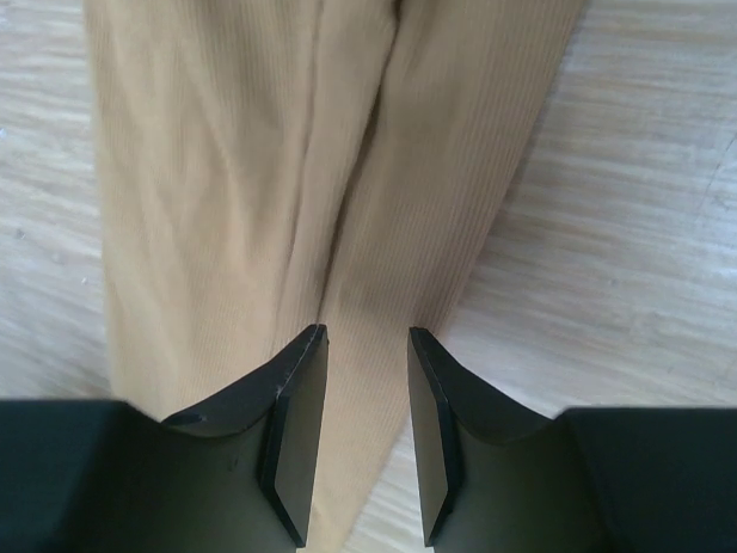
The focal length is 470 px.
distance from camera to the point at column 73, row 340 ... 27.4 cm
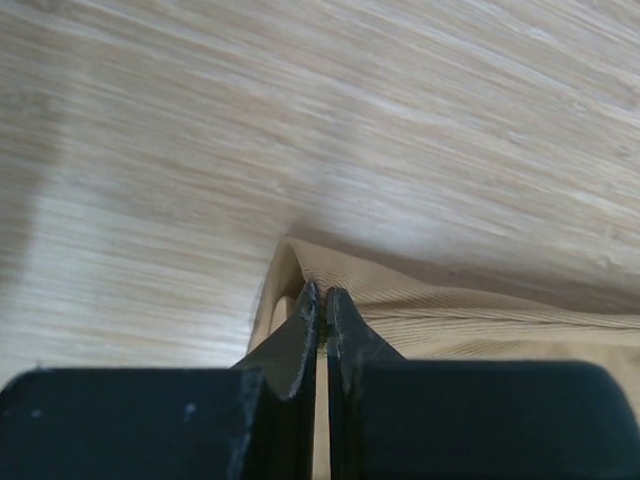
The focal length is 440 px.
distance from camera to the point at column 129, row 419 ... 3.2 cm
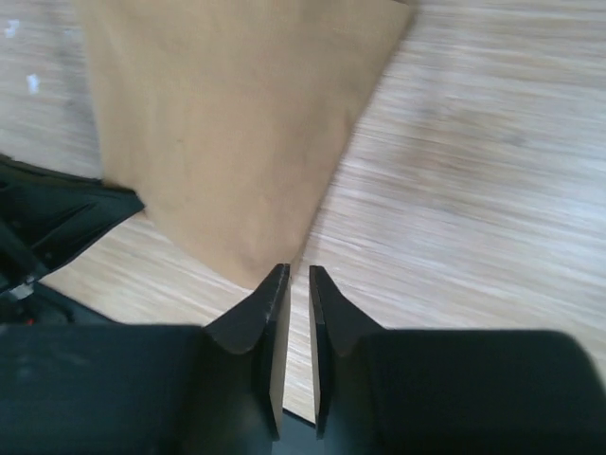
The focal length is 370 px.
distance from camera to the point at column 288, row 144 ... 22.5 cm
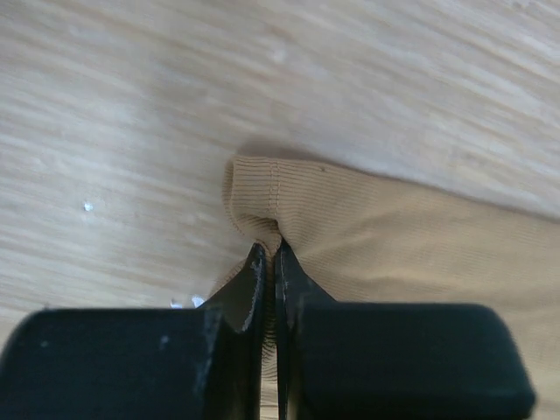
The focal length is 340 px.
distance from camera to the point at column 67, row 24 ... 11.9 cm
